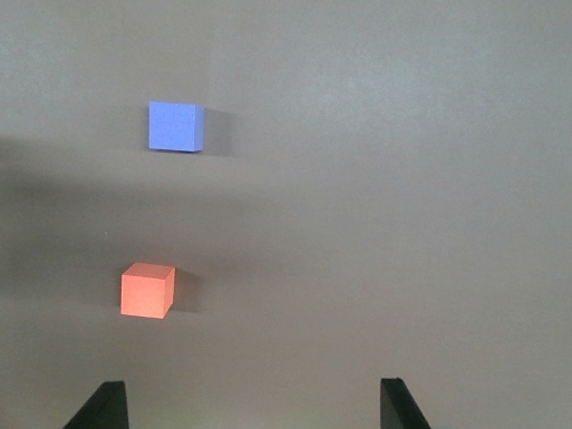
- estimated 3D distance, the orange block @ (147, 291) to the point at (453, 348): 481 mm
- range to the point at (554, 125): 610 mm
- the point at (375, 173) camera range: 629 mm
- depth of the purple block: 564 mm
